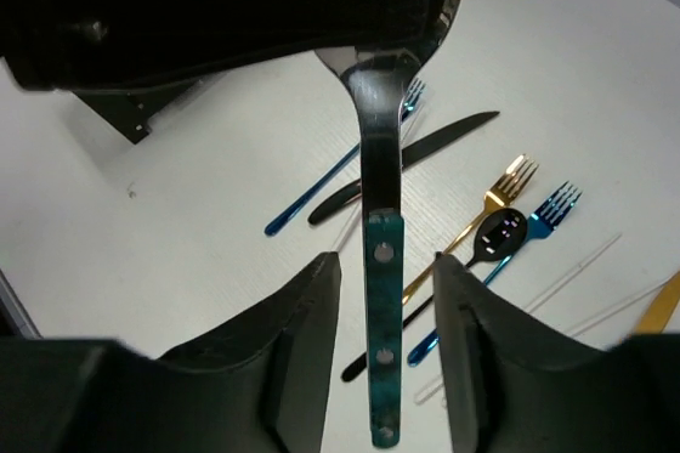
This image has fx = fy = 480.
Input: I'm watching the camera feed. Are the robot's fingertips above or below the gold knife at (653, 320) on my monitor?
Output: above
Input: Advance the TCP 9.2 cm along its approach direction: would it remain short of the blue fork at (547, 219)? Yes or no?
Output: yes
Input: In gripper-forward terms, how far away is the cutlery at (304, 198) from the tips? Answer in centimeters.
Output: approximately 21.7 cm
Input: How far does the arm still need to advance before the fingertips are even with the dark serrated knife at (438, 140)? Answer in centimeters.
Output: approximately 26.8 cm
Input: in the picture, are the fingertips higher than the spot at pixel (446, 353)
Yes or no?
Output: yes
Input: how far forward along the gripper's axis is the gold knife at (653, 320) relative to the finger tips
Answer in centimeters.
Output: approximately 10.0 cm
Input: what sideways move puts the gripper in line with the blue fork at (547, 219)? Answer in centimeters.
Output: 14.6 cm to the right
